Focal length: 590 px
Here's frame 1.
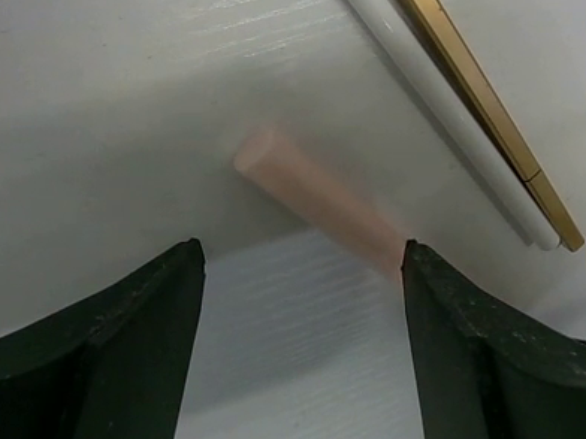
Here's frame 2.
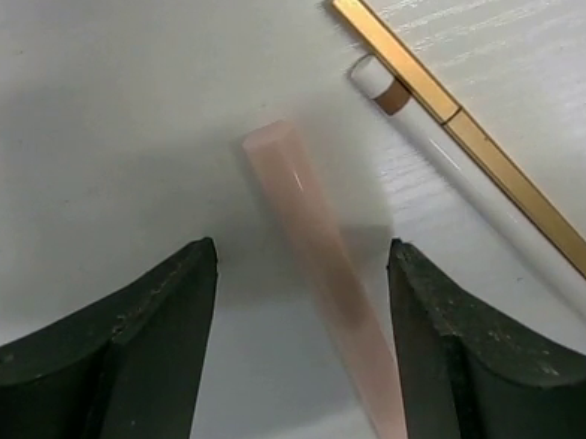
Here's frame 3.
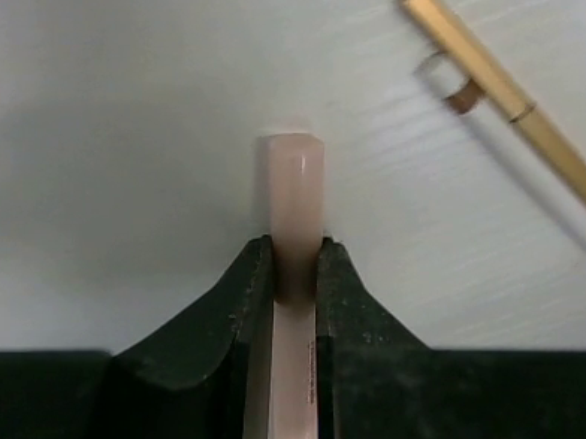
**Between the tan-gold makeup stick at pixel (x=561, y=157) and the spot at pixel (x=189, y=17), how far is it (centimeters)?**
About 9.5 cm apart.

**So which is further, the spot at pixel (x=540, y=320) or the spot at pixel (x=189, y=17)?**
the spot at pixel (x=540, y=320)

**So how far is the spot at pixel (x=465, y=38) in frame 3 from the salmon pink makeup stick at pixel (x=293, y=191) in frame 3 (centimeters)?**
Somewhere around 5.3 cm.

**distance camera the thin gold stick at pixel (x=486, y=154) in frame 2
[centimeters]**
14.2 cm.

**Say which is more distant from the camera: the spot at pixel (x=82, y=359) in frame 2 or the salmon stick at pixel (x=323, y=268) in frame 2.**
The salmon stick at pixel (x=323, y=268) in frame 2, I'd say.

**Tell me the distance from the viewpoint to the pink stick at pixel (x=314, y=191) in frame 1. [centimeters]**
It's about 15.5 cm away.

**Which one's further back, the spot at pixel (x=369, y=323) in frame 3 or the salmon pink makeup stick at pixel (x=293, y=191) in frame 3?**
I think the salmon pink makeup stick at pixel (x=293, y=191) in frame 3.

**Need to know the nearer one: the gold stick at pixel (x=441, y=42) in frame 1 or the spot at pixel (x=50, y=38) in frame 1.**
Pretty sure it's the spot at pixel (x=50, y=38) in frame 1.

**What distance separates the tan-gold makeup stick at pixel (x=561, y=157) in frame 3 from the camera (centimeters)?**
The tan-gold makeup stick at pixel (x=561, y=157) in frame 3 sits about 14.1 cm away.

